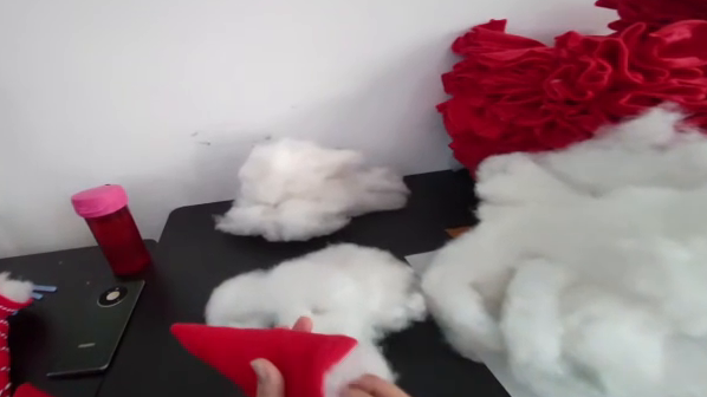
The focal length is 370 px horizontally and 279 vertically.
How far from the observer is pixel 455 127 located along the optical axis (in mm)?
716

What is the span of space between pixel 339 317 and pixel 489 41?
59.0cm

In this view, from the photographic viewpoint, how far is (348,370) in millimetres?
306

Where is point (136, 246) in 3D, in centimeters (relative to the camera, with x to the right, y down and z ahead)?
(-34.0, 10.7, 56.6)

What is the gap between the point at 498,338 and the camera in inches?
17.77

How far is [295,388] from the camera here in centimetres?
29.3

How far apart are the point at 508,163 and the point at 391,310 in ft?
0.941

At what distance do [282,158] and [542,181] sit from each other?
1.081 ft

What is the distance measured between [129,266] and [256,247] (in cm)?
20.4

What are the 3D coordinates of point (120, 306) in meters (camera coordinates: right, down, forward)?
(-0.318, 0.199, 0.508)

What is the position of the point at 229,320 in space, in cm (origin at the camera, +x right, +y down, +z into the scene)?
(-14.3, 18.0, 45.2)

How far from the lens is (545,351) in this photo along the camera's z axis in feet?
1.439

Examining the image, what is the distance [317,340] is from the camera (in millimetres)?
314

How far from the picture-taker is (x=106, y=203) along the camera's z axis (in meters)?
0.481

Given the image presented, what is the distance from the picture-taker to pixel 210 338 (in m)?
0.322

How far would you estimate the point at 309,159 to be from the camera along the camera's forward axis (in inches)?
23.15

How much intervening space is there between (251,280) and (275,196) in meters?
0.177
